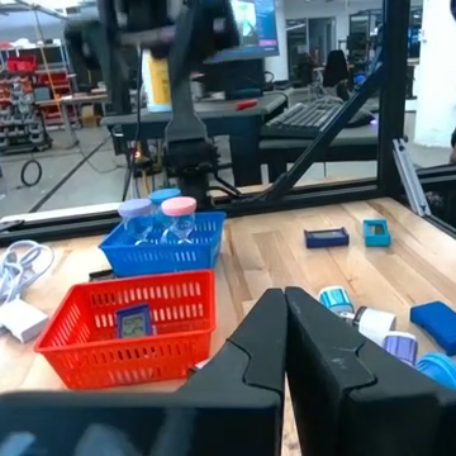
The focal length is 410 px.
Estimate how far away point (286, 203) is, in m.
0.753
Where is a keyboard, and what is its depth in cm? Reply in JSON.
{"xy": [300, 122], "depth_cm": 105.1}
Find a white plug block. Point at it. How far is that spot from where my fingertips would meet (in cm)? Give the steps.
Where the fingertips would meet: pixel (284, 303), depth: about 11.0 cm
White plug block: pixel (17, 316), depth: about 46.3 cm
Forward = object depth - fingertip depth = 46.3 - 11.0 = 35.3 cm
Right of the fingertips: about -27.1 cm
Down from the fingertips: about 7.7 cm
Straight-line distance = sqrt(forward^2 + right^2 + down^2) = sqrt(35.3^2 + (-27.1)^2 + 7.7^2) = 45.2 cm
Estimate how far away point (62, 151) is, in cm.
503.0
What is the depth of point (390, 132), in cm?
73.5
